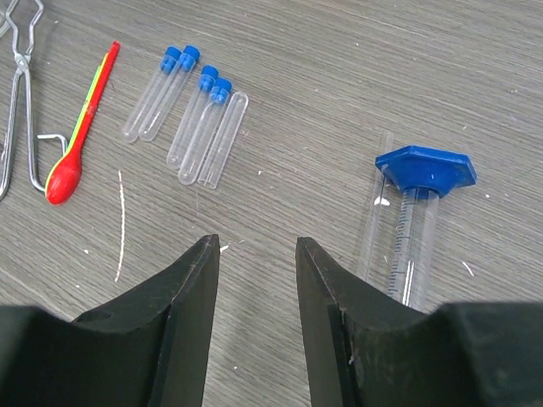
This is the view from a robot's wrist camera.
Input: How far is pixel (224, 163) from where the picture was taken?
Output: 271 mm
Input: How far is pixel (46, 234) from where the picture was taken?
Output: 263 mm
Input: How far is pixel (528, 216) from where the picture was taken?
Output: 244 mm
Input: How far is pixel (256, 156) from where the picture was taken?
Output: 272 mm
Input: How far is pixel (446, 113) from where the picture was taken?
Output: 274 mm
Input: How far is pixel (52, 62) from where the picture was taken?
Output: 317 mm
